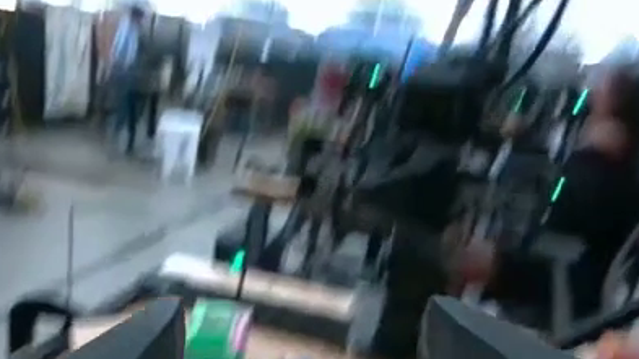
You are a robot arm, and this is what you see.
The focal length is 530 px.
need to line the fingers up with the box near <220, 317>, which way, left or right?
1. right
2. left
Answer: 2
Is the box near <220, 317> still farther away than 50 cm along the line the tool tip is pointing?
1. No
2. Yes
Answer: 1
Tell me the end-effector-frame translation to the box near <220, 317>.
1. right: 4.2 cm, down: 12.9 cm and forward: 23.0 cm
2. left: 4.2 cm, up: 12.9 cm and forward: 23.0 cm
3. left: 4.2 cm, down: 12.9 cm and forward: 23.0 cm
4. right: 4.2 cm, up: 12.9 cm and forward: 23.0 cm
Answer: 3
